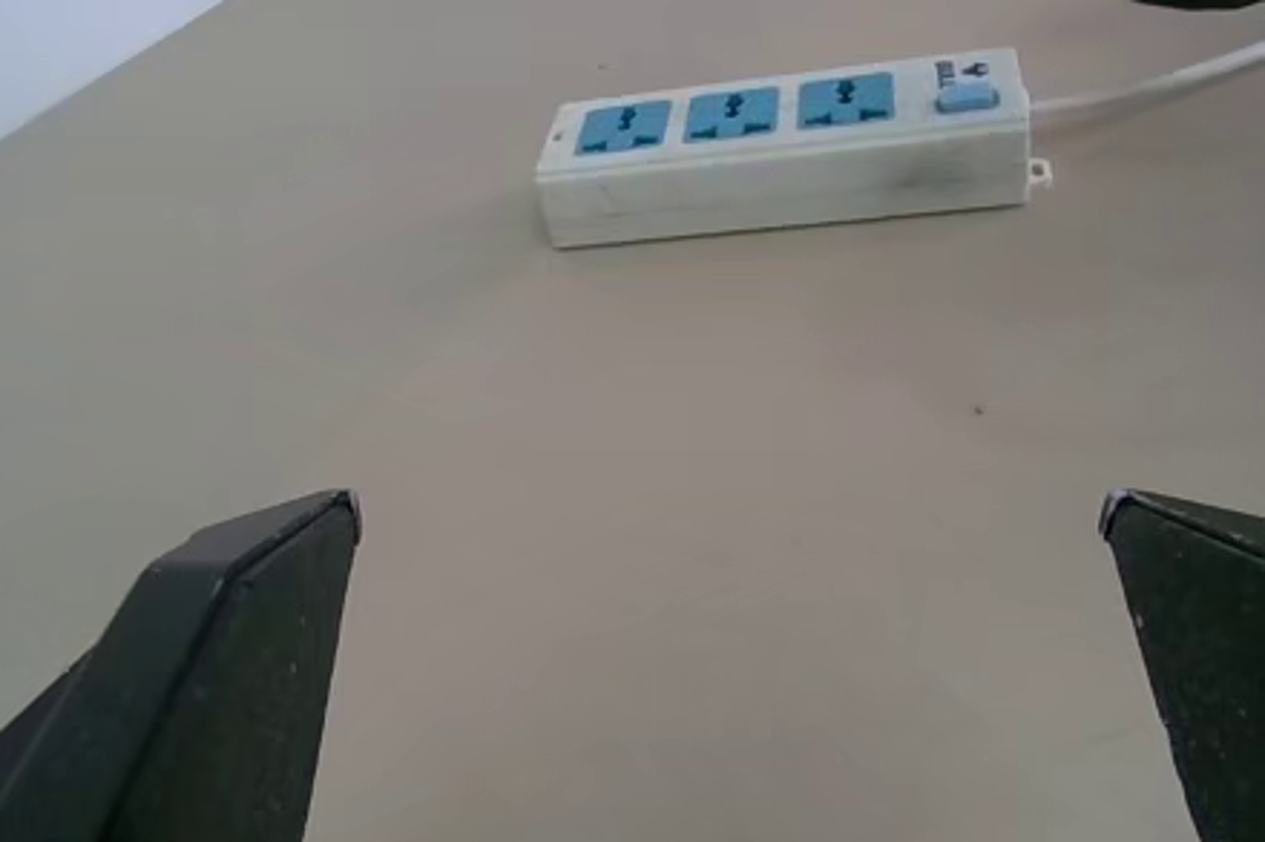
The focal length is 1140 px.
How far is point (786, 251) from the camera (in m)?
0.404
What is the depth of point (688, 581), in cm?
31.0
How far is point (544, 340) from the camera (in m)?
0.399
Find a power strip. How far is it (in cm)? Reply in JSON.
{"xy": [898, 139], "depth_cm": 38.1}
